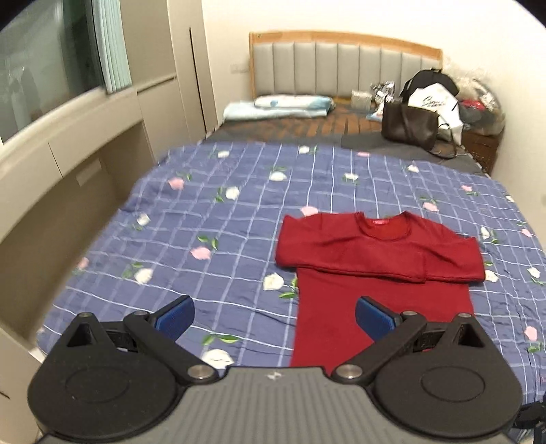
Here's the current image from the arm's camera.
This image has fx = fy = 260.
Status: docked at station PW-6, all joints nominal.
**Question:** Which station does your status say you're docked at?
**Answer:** Station PW-6.

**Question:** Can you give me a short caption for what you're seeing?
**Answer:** A red garment laid out on a bed with a floral, checked cover, seen from above a black gripper.

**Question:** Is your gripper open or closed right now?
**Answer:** My gripper is open, with a clear gap between its two black fingers.

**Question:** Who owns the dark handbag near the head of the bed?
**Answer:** I can't tell who owns it from a photo.

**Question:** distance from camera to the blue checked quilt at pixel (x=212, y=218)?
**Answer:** About 0.70 m.

